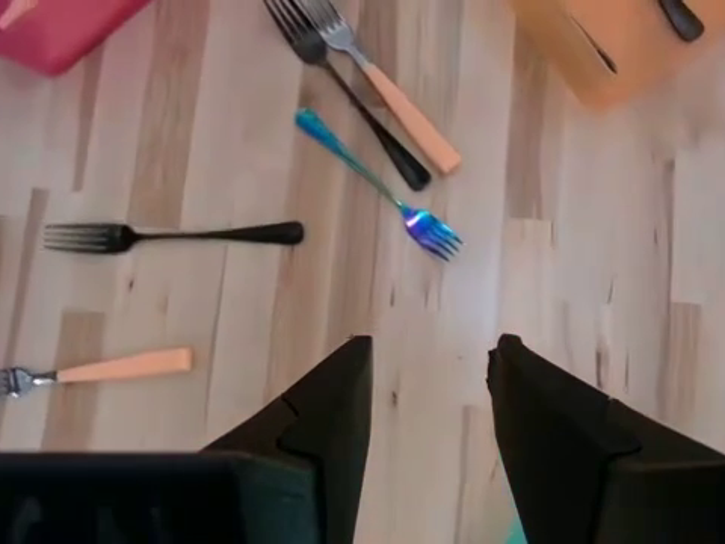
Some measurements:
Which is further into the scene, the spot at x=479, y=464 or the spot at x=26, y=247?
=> spot at x=26, y=247
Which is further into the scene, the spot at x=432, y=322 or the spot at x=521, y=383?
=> spot at x=432, y=322
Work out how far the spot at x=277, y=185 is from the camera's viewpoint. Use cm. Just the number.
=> 40.4
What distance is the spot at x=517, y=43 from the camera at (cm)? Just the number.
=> 39.9
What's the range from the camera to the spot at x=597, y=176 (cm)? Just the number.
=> 38.0
